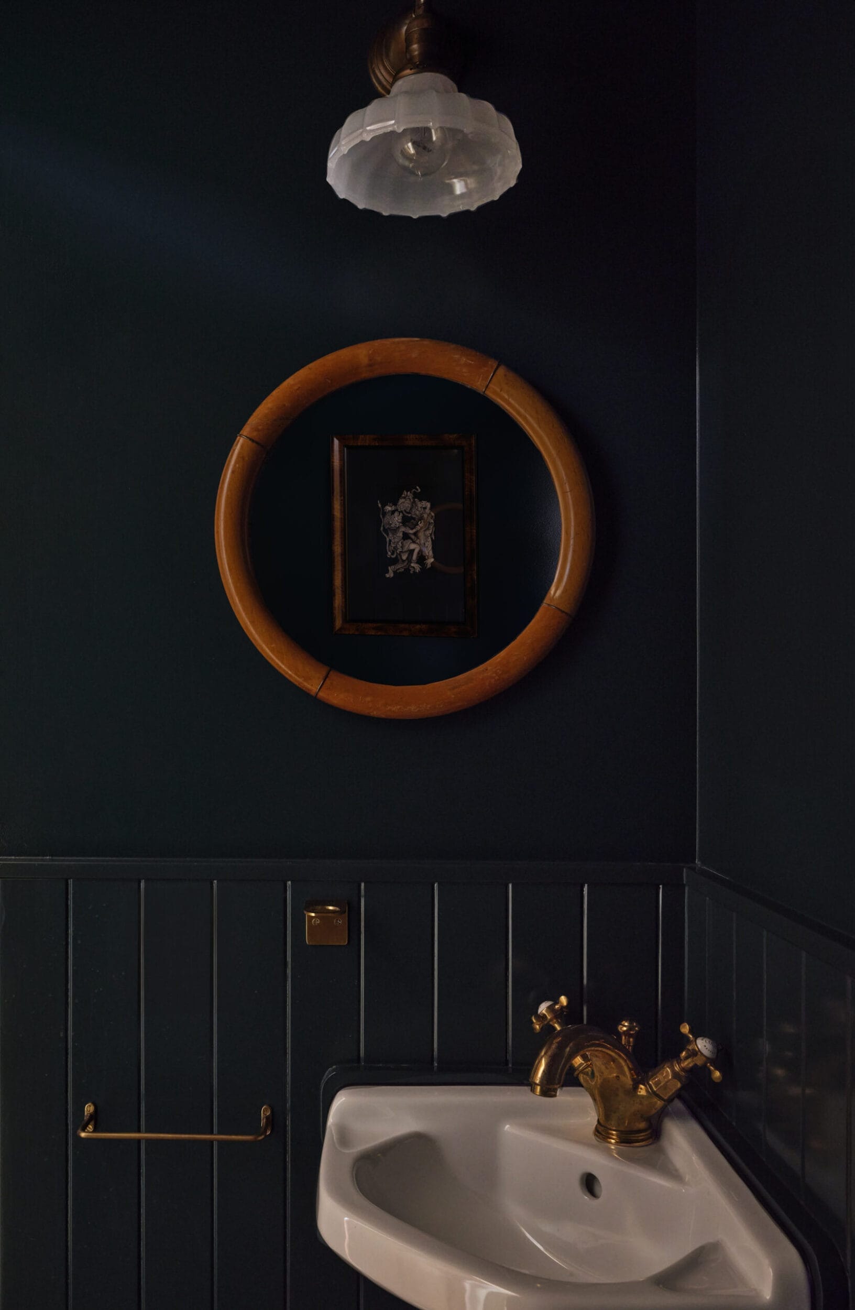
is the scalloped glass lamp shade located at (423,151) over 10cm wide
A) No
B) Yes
B)
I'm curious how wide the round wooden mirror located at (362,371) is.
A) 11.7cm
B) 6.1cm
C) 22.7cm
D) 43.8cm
D)
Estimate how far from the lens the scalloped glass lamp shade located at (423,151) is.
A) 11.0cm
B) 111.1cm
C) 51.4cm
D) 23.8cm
B)
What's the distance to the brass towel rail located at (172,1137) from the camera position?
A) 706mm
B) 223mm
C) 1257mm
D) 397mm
C)
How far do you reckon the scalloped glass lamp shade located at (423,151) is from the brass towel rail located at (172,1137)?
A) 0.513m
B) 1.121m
B)
